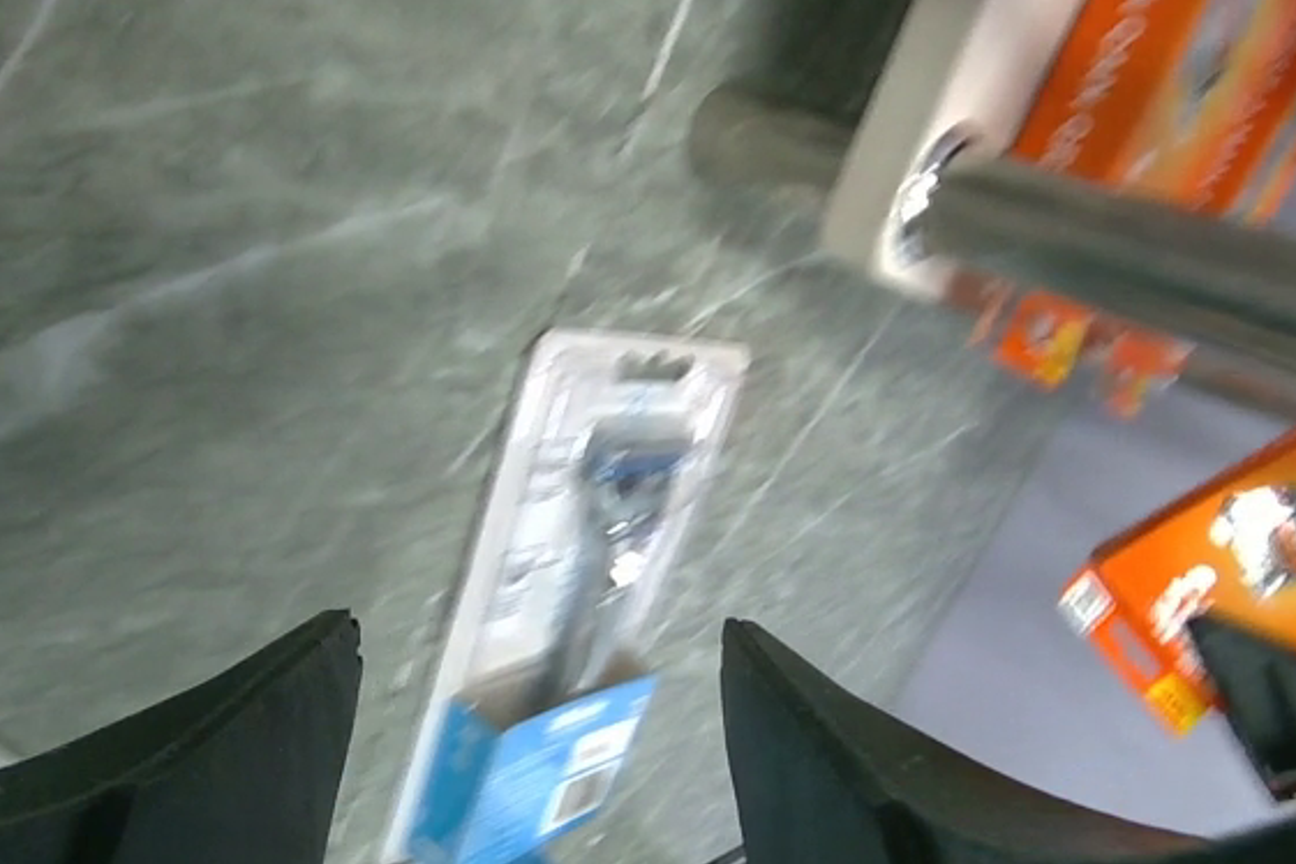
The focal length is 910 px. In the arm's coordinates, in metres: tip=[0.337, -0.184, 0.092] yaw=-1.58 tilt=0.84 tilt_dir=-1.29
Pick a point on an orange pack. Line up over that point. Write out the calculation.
Orange pack: at (1232, 550)
Spot straight below the gripper: (278, 449)
Gap right in the picture ≈ 0.369 m
Gap up in the picture ≈ -0.157 m
Picture right, in the arm's axes = (cos(yaw), sin(yaw)) = (cos(-1.58), sin(-1.58)) = (-0.009, -1.000)
Picture up, in the arm's axes = (-sin(yaw), cos(yaw)) = (1.000, -0.009)
Move = gap right · picture right + gap up · picture up = 0.369 · (-0.009, -1.000) + (-0.157) · (1.000, -0.009) = (-0.160, -0.368) m
Target = tip + move = (0.337, -0.184) + (-0.160, -0.368) = (0.177, -0.552) m
Length of the move = √((-0.160)² + (-0.368)²) = 0.401 m
Lined up to begin with (within 0.02 m)? 0.401 ≥ 0.02, so no
